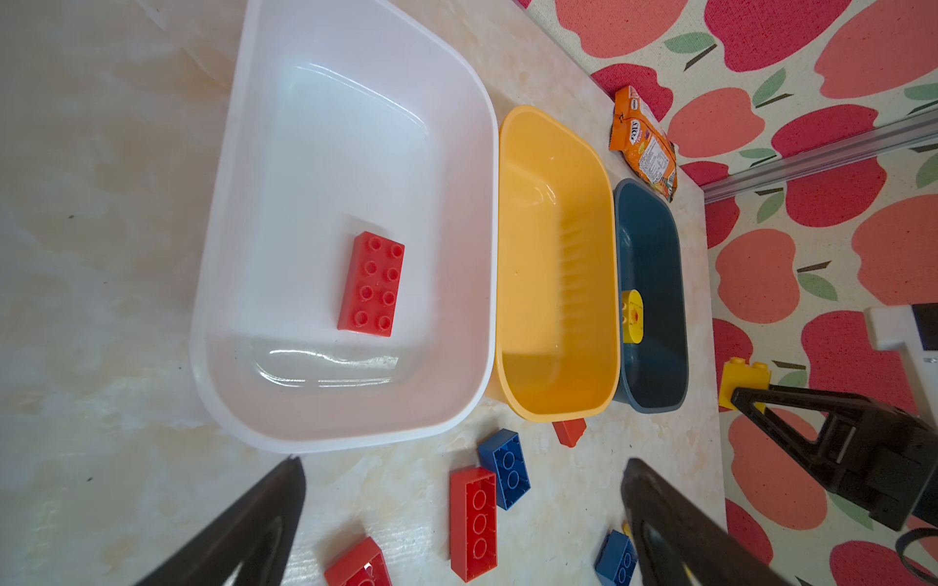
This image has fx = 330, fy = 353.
**Question:** The dark blue-grey tub near (652, 377) is the destination. Which way should the blue brick near (500, 452) be pushed: left or right?
**Answer:** right

**Question:** which direction in depth does the white tub near (359, 145) travel to get to the dark blue-grey tub near (652, 377): farther from the camera or closer to it?
**Answer:** farther

**Question:** Is the white tub near (359, 145) found to the left or right of the dark blue-grey tub near (652, 377) in this wrist-cam image?
**Answer:** left

**Question:** The dark blue-grey tub near (652, 377) stays put while the blue brick near (500, 452) is moved to it. Is that move closer to the camera or farther from the camera?
**Answer:** farther

